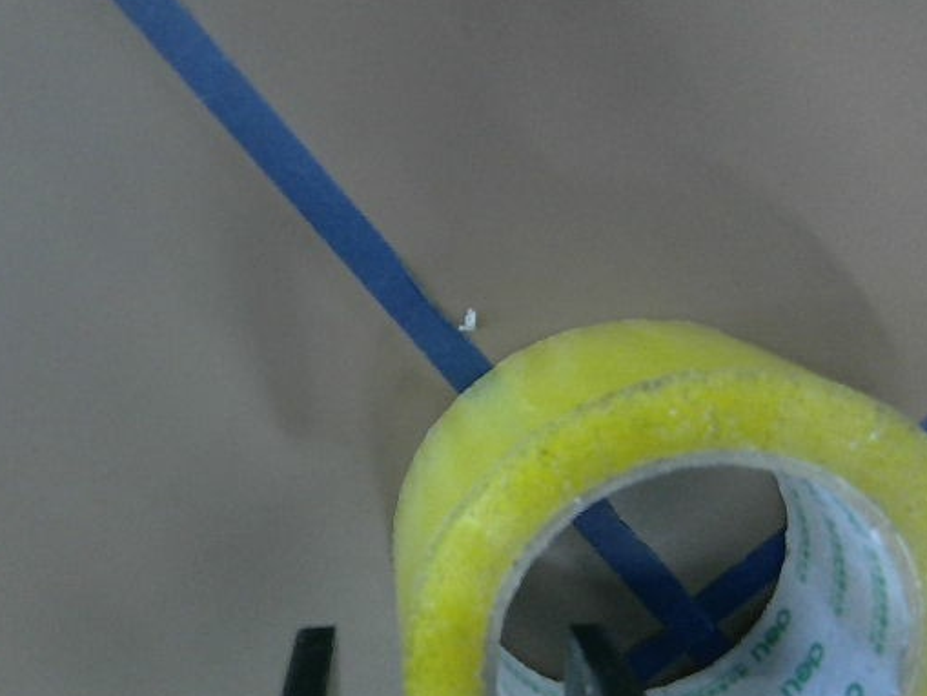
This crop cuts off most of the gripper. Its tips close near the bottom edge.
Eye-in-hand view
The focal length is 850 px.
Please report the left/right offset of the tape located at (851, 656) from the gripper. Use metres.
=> 0.084 right
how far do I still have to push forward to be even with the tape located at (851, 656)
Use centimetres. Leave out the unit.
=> 1.5
